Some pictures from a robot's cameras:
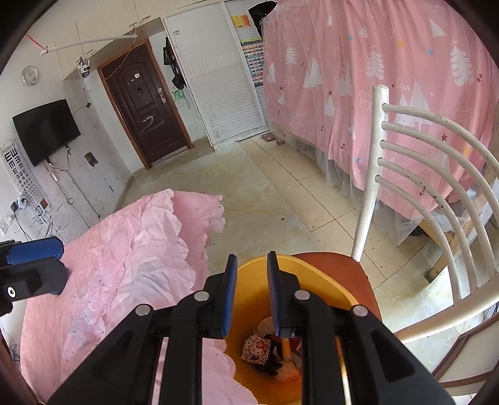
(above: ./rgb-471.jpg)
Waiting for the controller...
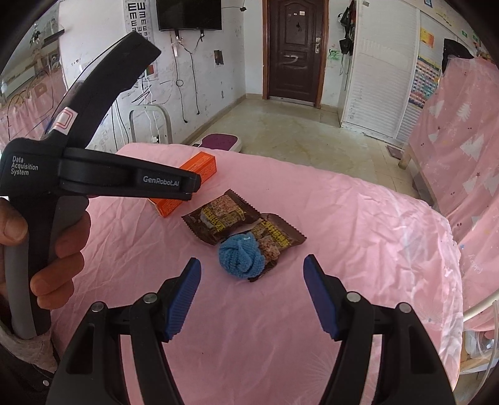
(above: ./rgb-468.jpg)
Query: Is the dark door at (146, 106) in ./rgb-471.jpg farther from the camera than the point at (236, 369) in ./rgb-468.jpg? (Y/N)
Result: Y
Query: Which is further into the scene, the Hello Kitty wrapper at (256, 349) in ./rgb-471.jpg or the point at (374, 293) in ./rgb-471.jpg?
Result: the point at (374, 293) in ./rgb-471.jpg
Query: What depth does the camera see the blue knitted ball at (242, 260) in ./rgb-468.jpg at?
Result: 12 cm
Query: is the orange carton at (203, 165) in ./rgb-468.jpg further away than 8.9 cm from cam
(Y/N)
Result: Y
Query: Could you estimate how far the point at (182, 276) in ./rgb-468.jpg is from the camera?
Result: 9 cm
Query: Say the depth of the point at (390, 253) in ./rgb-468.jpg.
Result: 15 cm
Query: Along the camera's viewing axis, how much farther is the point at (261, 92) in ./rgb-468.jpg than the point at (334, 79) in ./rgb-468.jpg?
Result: 52 cm
